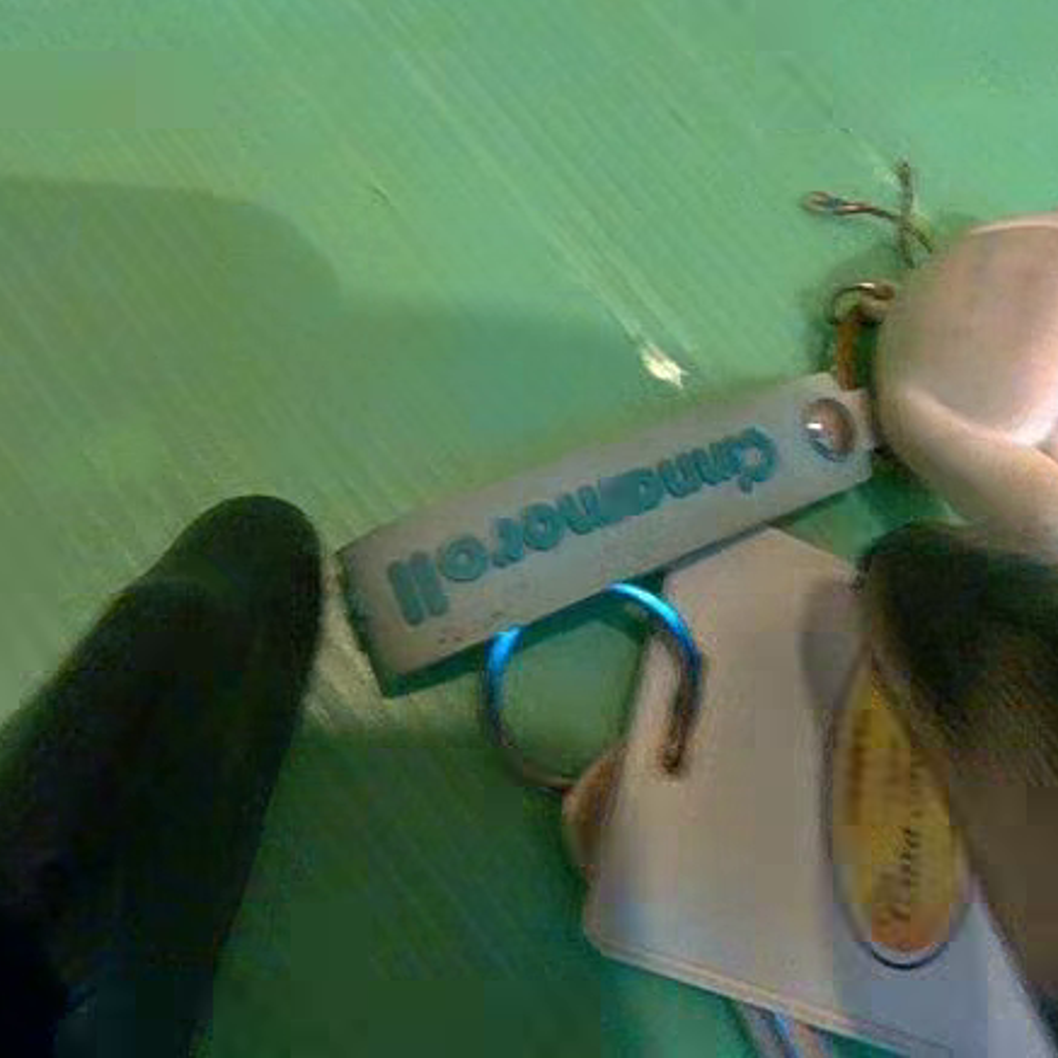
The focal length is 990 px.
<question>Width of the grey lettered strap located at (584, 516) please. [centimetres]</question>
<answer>1.5 cm</answer>
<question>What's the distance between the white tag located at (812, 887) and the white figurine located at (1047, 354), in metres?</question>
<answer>0.063 m</answer>
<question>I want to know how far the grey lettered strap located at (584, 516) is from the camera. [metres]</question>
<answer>0.104 m</answer>
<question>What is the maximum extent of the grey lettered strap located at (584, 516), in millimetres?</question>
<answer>65 mm</answer>
